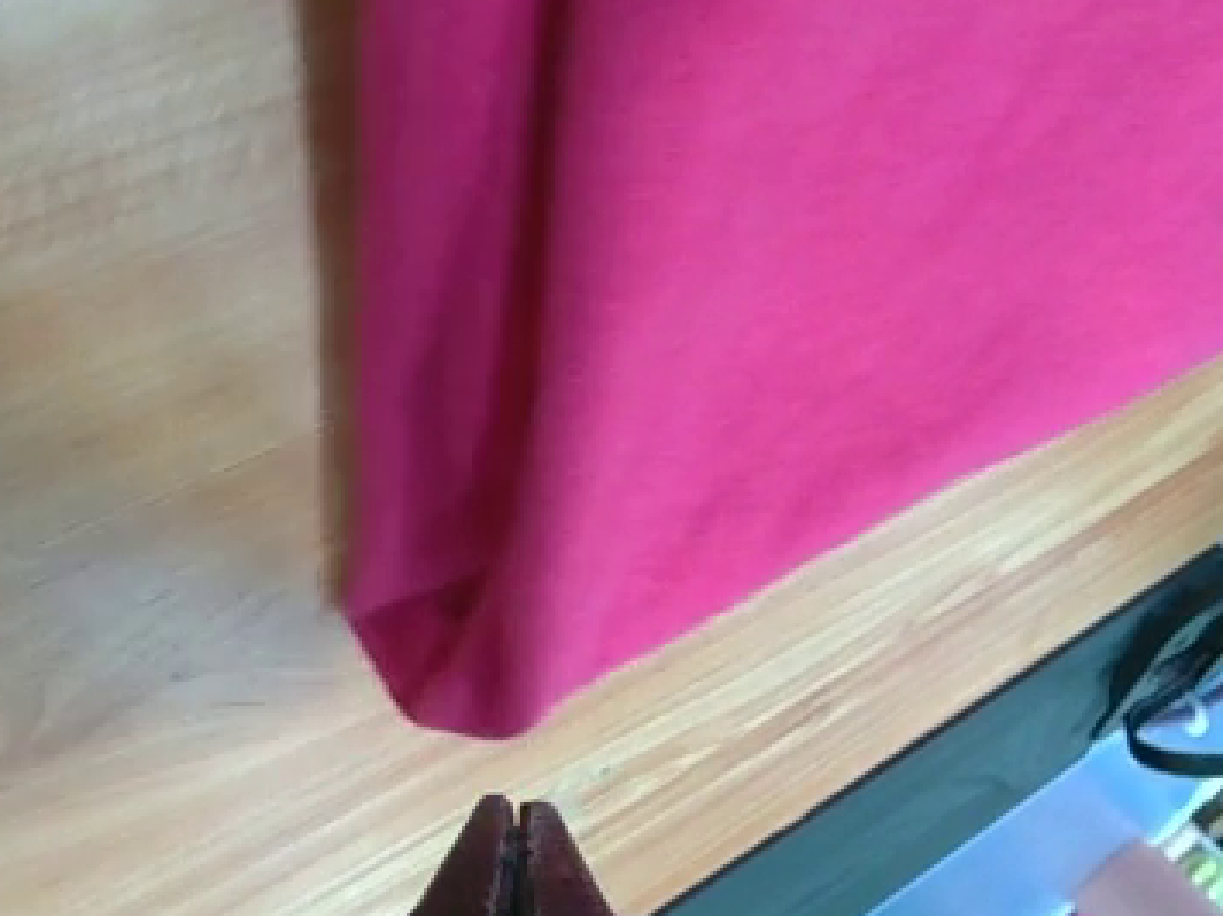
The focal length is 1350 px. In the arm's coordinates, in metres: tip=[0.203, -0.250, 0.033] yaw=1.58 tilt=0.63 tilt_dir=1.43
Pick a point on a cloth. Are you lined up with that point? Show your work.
Cloth: at (818, 160)
Where the gripper would land if it went straight down: (374, 663)
Error right in the image ≈ 0.046 m
Error up in the image ≈ 0.060 m
Image right, in the arm's axes = (cos(yaw), sin(yaw)) = (cos(1.58), sin(1.58)) = (-0.009, 1.000)
Image up, in the arm's axes = (-sin(yaw), cos(yaw)) = (-1.000, -0.009)
Move = error right · image right + error up · image up = 0.046 · (-0.009, 1.000) + 0.060 · (-1.000, -0.009) = (-0.060, 0.045) m
Goal = tip + move = (0.203, -0.250) + (-0.060, 0.045) = (0.143, -0.205) m
Length of the move = √((-0.060)² + 0.045²) = 0.075 m
Lined up (within 0.02 m)? 0.075 ≥ 0.02, so no
